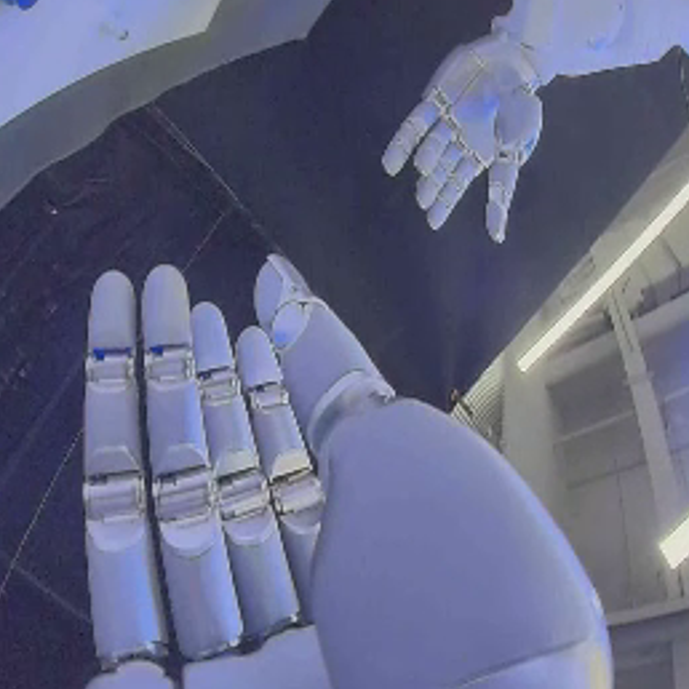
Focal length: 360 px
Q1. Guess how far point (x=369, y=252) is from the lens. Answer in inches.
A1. I'd say 42.6 inches.

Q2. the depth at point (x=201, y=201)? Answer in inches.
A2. About 32.9 inches.

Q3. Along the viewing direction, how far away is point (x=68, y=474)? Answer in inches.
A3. I'd estimate 21.7 inches.

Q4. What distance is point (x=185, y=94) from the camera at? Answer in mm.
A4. 780 millimetres, roughly.

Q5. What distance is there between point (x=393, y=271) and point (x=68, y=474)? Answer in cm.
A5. Approximately 96.1 centimetres.

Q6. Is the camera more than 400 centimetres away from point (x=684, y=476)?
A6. no

